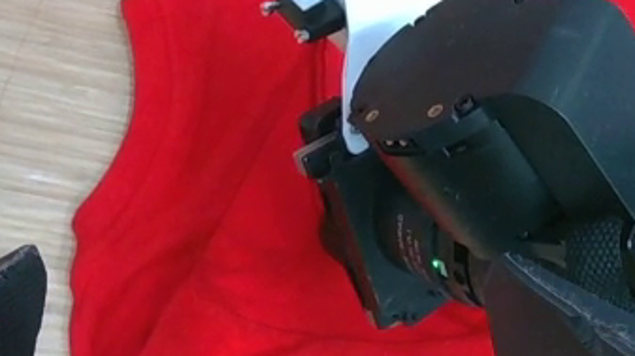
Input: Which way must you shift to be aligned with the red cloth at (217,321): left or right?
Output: left
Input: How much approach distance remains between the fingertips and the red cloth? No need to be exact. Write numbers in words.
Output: ten centimetres
